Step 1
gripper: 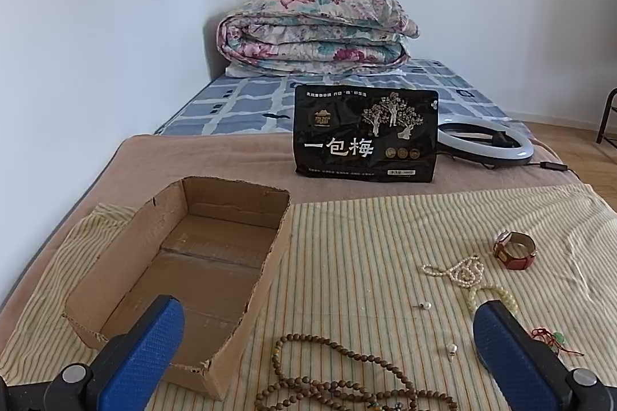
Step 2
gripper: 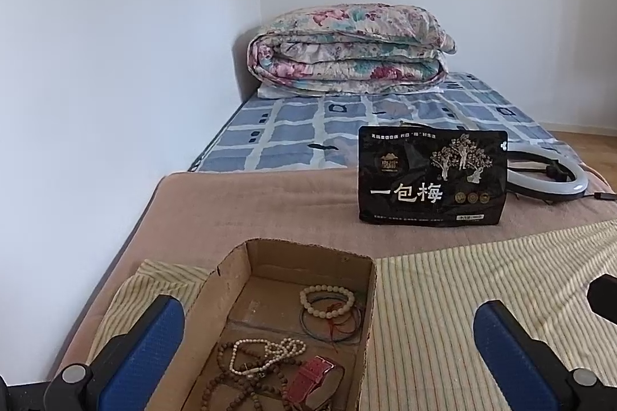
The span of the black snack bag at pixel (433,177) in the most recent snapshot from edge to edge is 6 inches.
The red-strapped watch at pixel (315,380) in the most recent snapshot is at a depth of 10 inches.
